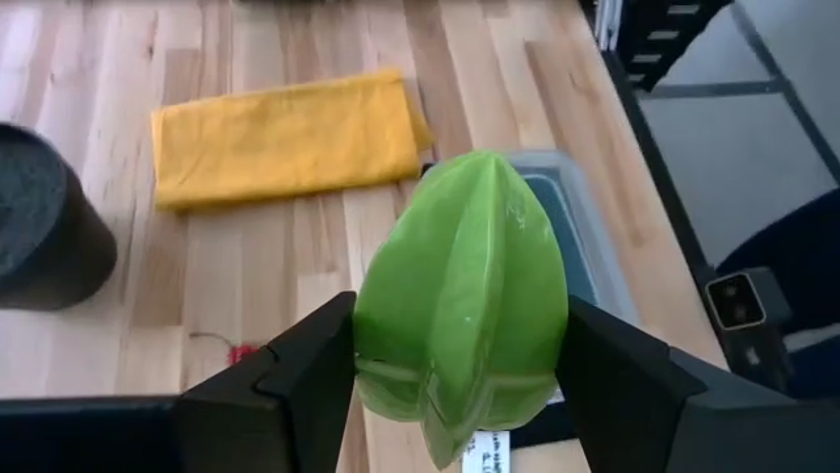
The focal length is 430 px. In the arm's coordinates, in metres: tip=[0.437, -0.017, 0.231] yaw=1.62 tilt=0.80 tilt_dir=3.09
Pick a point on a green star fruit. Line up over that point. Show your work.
Green star fruit: pixel (462, 301)
Going straight down, the gripper lands at: (462, 314)
Offset right in the image ≈ -0.004 m
Offset up in the image ≈ -0.005 m (as if seen from straight overhead; perspective puts the point's pixel above the landing spot)
Image right, in the arm's axes = (cos(yaw), sin(yaw)) = (cos(1.62), sin(1.62)) = (-0.049, 0.999)
Image up, in the arm's axes = (-sin(yaw), cos(yaw)) = (-0.999, -0.049)
Move = offset right × image right + offset up × image up = -0.004 × (-0.049, 0.999) + (-0.005) × (-0.999, -0.049) = (0.005, -0.004) m
New position = tip + move = (0.437, -0.017) + (0.005, -0.004) = (0.442, -0.021) m
Distance to move = √(0.005² + (-0.004)²) = 0.006 m
Lined up before the move (within 0.02 m)? 0.006 < 0.02, so yes
